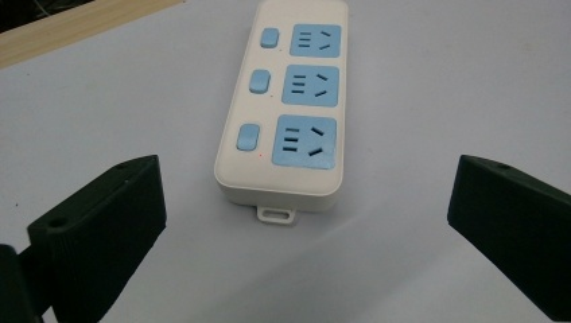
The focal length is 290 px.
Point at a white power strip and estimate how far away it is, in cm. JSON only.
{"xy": [278, 167], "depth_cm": 15.8}
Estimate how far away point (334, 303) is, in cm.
15.1
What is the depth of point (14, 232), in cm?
18.1
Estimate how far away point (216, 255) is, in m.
0.166
